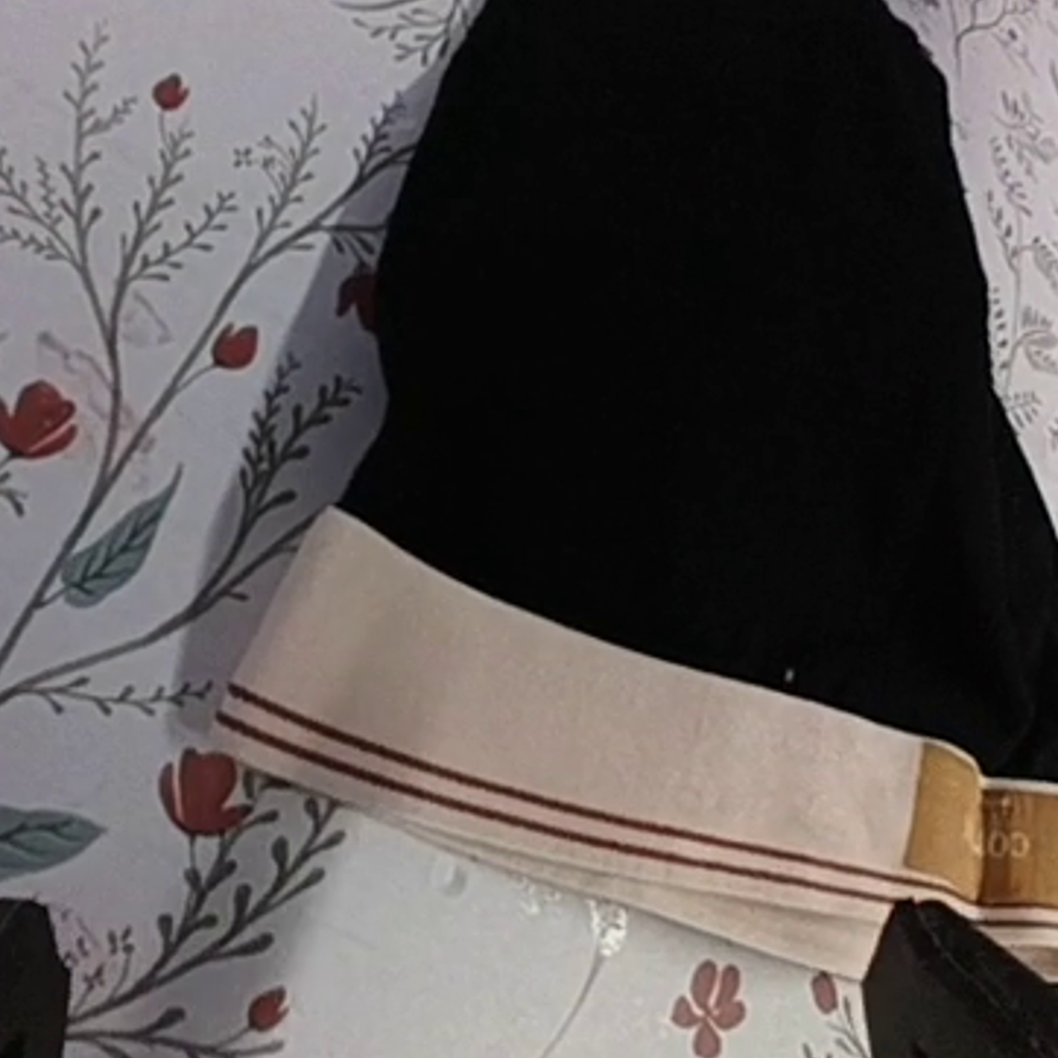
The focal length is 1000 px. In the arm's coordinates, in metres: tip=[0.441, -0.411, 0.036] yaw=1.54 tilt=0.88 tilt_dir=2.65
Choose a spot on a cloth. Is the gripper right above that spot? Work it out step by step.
Cloth: at (691, 612)
Spot straight below the gripper: (340, 923)
Error right in the image ≈ 0.057 m
Error up in the image ≈ 0.046 m
Image right, in the arm's axes = (cos(yaw), sin(yaw)) = (cos(1.54), sin(1.54)) = (0.031, 1.000)
Image up, in the arm's axes = (-sin(yaw), cos(yaw)) = (-1.000, 0.031)
Move = error right × image right + error up × image up = 0.057 × (0.031, 1.000) + 0.046 × (-1.000, 0.031) = (-0.044, 0.058) m
New position = tip + move = (0.441, -0.411) + (-0.044, 0.058) = (0.397, -0.353) m
Distance to move = √((-0.044)² + 0.058²) = 0.073 m
Lined up (within 0.02 m)? 0.073 ≥ 0.02, so no
